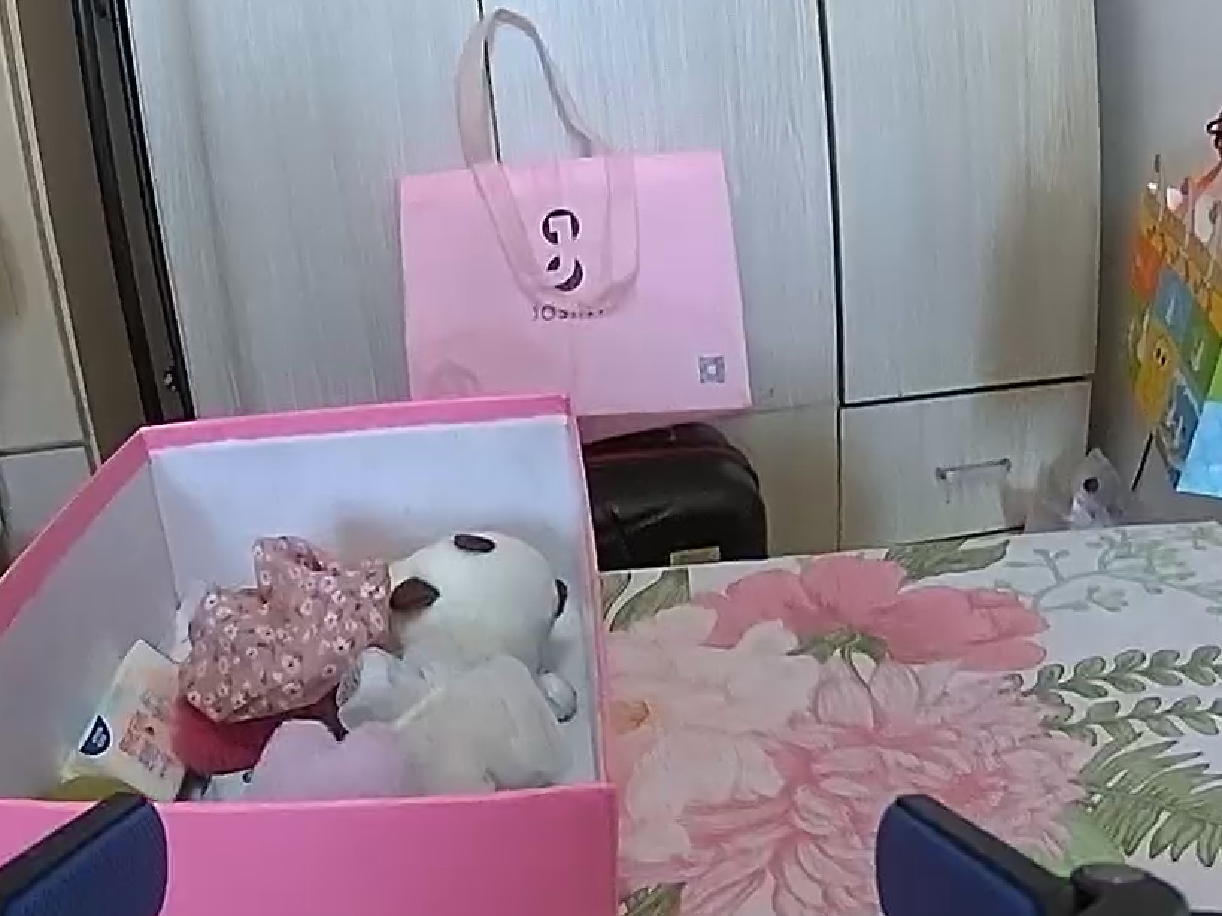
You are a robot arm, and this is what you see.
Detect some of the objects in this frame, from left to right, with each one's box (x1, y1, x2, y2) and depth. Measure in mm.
- pink floral scrunchie: [181, 537, 392, 724]; 386 mm
- pink plush toy: [245, 719, 419, 803]; 336 mm
- panda plush toy: [391, 533, 579, 722]; 431 mm
- pink tote bag: [401, 9, 752, 422]; 1016 mm
- black suitcase: [585, 424, 770, 571]; 1006 mm

